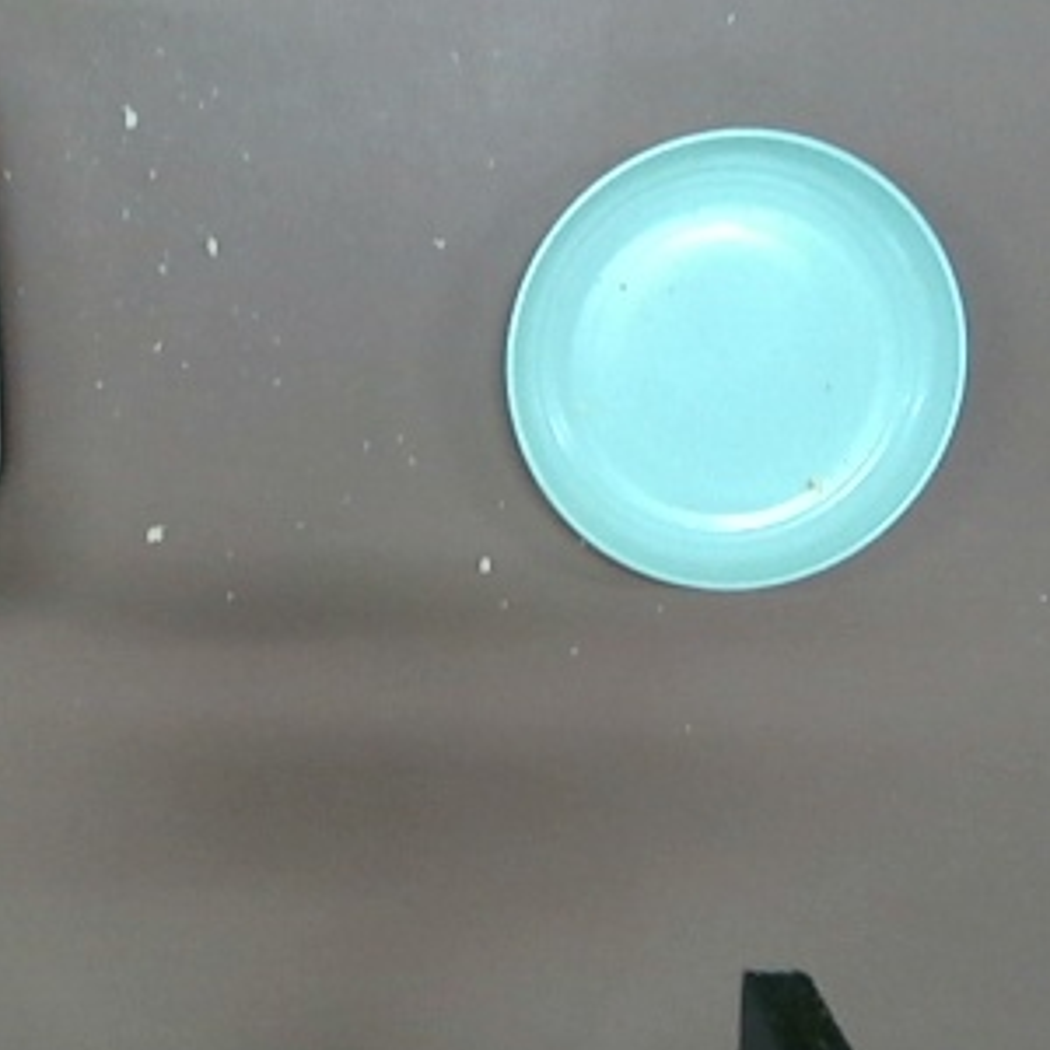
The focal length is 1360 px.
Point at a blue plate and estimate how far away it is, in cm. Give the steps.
Pixel: (736, 348)
Edge pixels: (509, 360), (964, 360)
Apparent span = 964 - 509 = 455 px
Real span ≈ 19.7 cm
Distance = focal length * real span / apparent span = 1360 * 19.7 / 455 = 58.9 cm
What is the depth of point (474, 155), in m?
0.59
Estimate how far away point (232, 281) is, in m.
0.60
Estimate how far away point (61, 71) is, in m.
0.58
